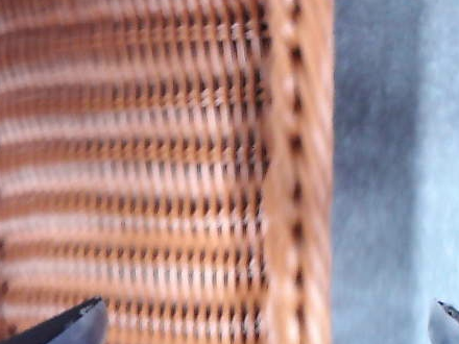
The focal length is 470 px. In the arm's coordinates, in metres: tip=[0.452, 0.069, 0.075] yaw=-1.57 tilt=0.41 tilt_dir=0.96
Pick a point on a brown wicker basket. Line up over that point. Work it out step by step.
Brown wicker basket: pixel (136, 118)
Where the gripper would land: (319, 271)
Error right in the picture ≈ -0.072 m
Error up in the picture ≈ 0.057 m
Picture right, in the arm's axes = (cos(yaw), sin(yaw)) = (cos(-1.57), sin(-1.57)) = (0.001, -1.000)
Picture up, in the arm's axes = (-sin(yaw), cos(yaw)) = (1.000, 0.001)
Move = error right × picture right + error up × picture up = -0.072 × (0.001, -1.000) + 0.057 × (1.000, 0.001) = (0.057, 0.072) m
Goal = tip + move = (0.452, 0.069) + (0.057, 0.072) = (0.509, 0.141) m
Length of the move = √(0.057² + 0.072²) = 0.092 m
Lined up before the move (within 0.02 m)? 0.092 ≥ 0.02, so no
